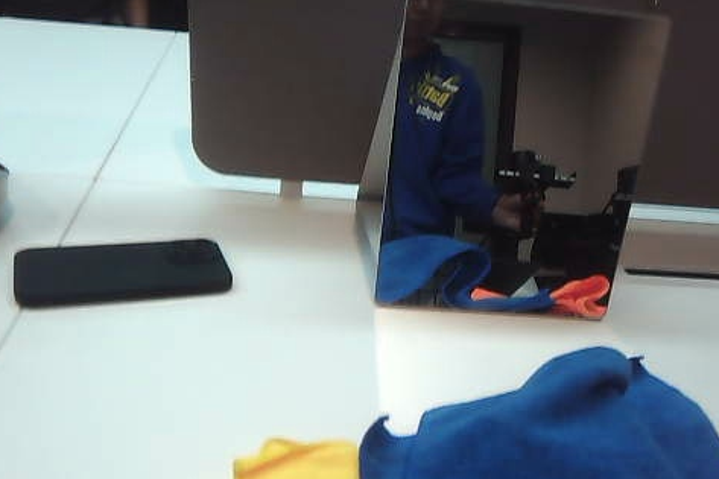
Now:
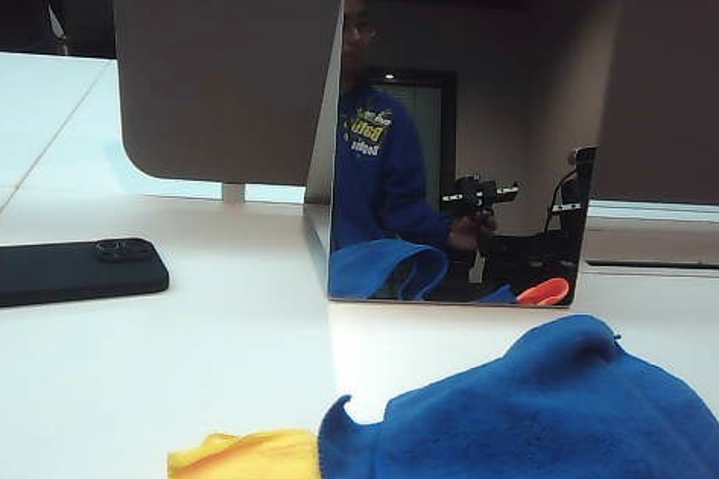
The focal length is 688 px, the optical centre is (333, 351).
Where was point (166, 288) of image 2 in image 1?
[229, 288]
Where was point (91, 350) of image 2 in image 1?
[166, 349]
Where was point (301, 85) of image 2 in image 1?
[360, 92]
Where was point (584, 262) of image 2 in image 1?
[621, 269]
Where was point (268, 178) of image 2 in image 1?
[324, 177]
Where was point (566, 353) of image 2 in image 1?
[581, 388]
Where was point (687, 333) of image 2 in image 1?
[712, 351]
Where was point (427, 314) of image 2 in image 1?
[466, 322]
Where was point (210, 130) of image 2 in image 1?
[273, 131]
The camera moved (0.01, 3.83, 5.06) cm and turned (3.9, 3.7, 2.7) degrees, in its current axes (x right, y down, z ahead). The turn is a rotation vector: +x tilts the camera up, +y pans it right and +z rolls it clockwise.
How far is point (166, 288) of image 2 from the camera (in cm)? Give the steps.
In image 1: (229, 288)
Lens distortion: small
Without the rotation = (229, 288) rotated by (-3.9, -3.7, -2.7) degrees = (182, 341)
Parallax in y = 341 − 288 = 53 px
Pixels from centre = 341 − 351 = -10 px
Depth = (focal length × move down − pixels from centre × move ahead) ÷ parallax = (688 × 3.83 − (-10) × 5.06) ÷ 53 = (2635.04 − (-50.6)) ÷ 53 = 2685.64 ÷ 53 = 50.7 cm
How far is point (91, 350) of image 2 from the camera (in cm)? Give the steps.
In image 1: (166, 349)
Lens distortion: small
Without the rotation = (166, 349) rotated by (-3.9, -3.7, -2.7) degrees = (119, 405)
Parallax in y = 405 − 350 = 55 px
Pixels from centre = 405 − 351 = 54 px
Depth = (focal length × move down − pixels from centre × move ahead) ÷ parallax = (688 × 3.83 − 54 × 5.06) ÷ 55 = (2635.04 − 273.24) ÷ 55 = 2361.8 ÷ 55 = 42.9 cm
